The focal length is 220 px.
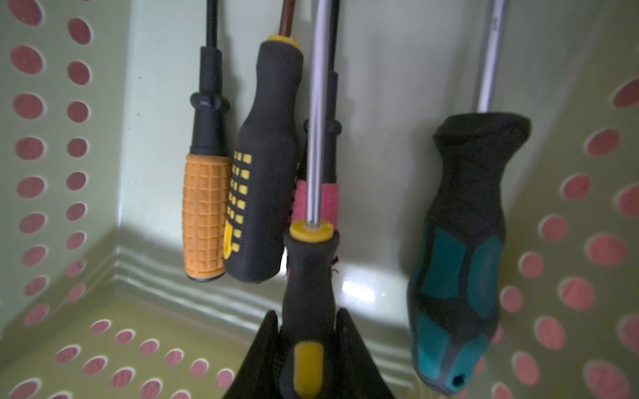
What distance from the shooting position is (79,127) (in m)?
0.10

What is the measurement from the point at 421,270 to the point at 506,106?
0.239ft

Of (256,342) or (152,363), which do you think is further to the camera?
(152,363)

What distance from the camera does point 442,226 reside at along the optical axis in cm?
8.7

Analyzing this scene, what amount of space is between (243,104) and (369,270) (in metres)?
0.10

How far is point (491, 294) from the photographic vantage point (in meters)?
0.08

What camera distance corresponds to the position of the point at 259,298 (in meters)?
0.13

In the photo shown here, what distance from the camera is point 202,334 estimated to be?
0.14 m

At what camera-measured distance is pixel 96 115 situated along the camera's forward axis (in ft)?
0.33

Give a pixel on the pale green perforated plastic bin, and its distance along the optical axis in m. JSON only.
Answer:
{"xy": [87, 311], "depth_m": 0.123}

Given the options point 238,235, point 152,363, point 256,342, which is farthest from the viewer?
point 152,363

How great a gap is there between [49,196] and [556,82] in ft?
0.69

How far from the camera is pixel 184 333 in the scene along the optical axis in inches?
5.27

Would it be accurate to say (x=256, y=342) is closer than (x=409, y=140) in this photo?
Yes

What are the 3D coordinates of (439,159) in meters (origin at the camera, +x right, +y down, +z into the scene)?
(0.058, -0.015, 0.100)

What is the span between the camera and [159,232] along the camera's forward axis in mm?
124

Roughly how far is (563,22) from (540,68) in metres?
0.01

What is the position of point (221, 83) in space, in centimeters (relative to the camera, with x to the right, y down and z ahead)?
(-4.0, -4.7, 10.1)
